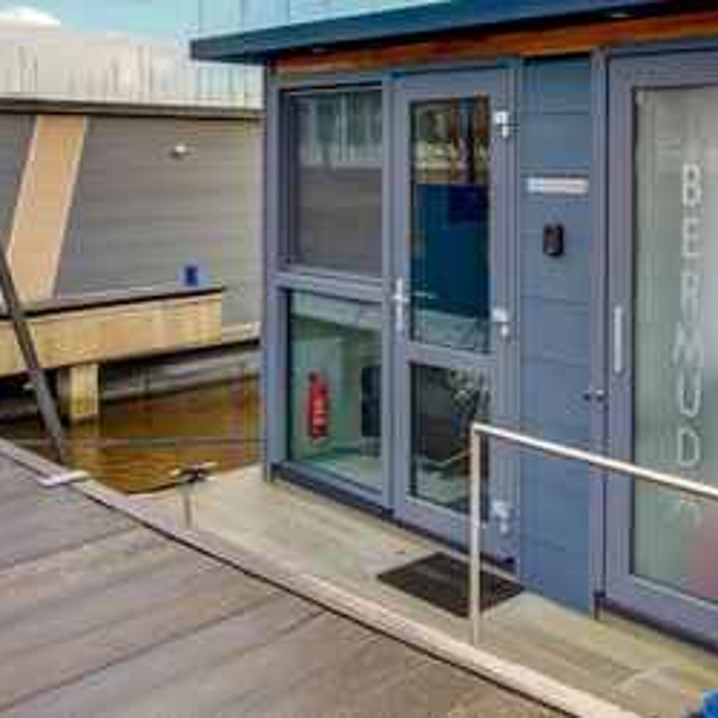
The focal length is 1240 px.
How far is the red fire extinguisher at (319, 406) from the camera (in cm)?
635.2
